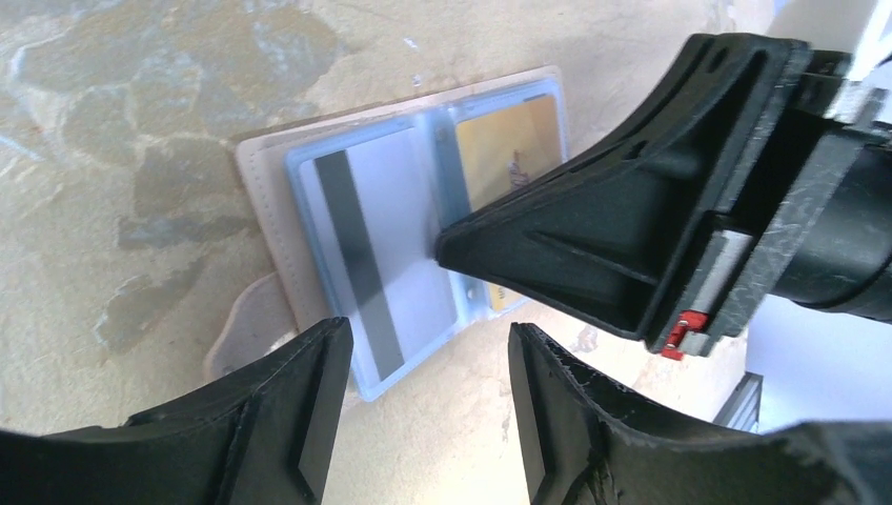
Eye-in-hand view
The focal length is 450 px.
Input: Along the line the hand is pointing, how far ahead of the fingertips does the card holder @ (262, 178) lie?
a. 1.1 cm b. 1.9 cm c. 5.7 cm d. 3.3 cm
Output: d
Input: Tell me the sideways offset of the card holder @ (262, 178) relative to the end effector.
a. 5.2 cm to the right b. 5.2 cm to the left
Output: b
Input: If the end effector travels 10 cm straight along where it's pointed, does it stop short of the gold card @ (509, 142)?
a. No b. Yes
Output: a
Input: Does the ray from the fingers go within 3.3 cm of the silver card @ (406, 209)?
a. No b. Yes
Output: b
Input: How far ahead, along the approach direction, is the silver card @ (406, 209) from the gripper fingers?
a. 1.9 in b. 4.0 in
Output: a
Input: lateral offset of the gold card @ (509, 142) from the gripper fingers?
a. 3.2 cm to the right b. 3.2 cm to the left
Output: a
